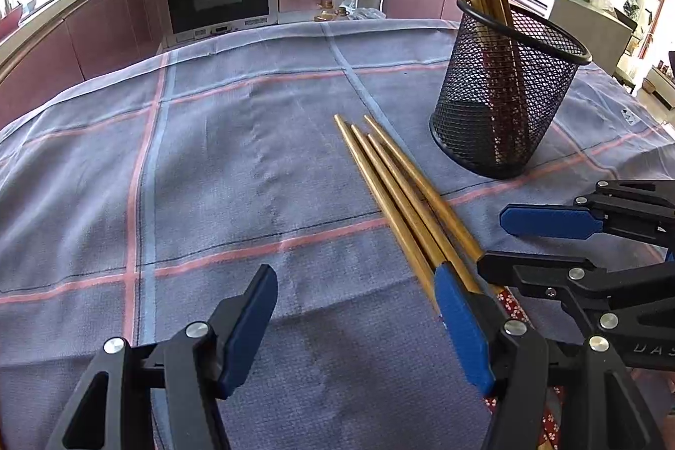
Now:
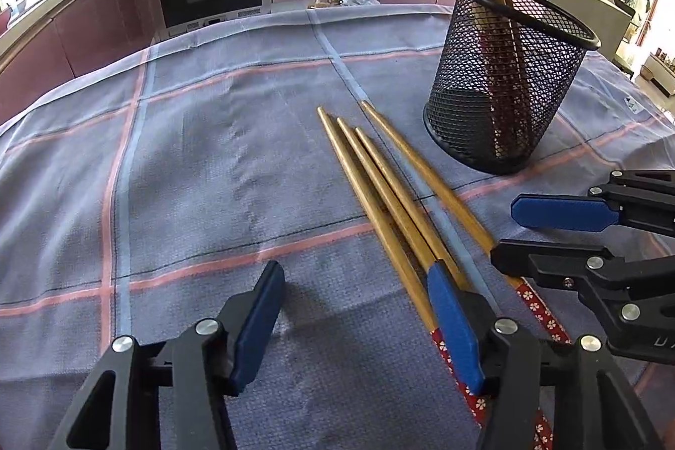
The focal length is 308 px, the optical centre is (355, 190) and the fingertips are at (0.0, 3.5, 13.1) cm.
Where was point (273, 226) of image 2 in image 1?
[294, 219]
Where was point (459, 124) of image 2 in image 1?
[463, 132]
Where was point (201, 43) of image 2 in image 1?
[220, 50]
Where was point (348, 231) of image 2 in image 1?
[362, 225]
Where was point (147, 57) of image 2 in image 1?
[167, 61]
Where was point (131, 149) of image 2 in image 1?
[155, 147]
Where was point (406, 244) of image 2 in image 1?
[416, 240]
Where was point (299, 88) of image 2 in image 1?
[316, 97]
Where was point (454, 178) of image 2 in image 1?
[458, 181]
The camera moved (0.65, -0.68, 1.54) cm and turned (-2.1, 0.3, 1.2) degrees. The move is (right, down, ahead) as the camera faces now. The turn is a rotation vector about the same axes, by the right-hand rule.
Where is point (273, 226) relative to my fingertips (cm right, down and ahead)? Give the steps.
Same point in image 1: (294, 219)
Lens distortion: too large to triangulate
Estimated depth ≈ 13.6 cm
Right of the camera = (x − centre x) × depth / focal length = (273 − 355) × 13.6 / 308 = -3.6 cm
Down from the camera = (y − centre y) × depth / focal length = (226 − 190) × 13.6 / 308 = 1.6 cm
From the fingertips = (right, down, depth) − fingertips = (-3.6, 1.6, 13.6) − (0.0, 3.5, 13.1) = (-3.6, -1.9, 0.5) cm
Between the fingers? maybe
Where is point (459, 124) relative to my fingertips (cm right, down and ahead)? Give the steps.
Same point in image 1: (463, 132)
Lens distortion: small
Without the rotation = (463, 132) rotated by (2.1, -0.3, -1.2) degrees = (461, 118)
Parallax in y = 118 − 124 = -6 px, too small to triangulate
Estimated depth ≈ 16.2 cm
Right of the camera ≈ 5.8 cm
Down from the camera ≈ -3.7 cm
From the fingertips = (right, down, depth) − fingertips = (5.8, -3.7, 16.2) − (0.0, 3.5, 13.1) = (5.8, -7.2, 3.1) cm
Between the fingers? no
